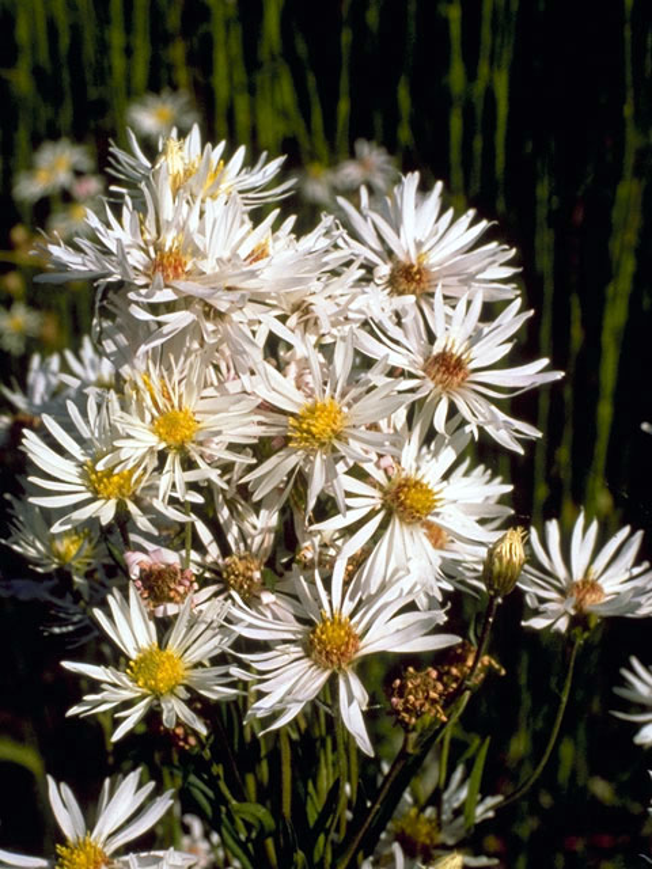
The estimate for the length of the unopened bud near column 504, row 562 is 1.1 cm.
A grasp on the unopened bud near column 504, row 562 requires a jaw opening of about 0.6 cm.
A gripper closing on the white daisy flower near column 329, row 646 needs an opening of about 3.2 cm.
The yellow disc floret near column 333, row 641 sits 25.7 cm from the camera.
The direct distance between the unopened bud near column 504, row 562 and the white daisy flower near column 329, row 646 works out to 3.3 cm.
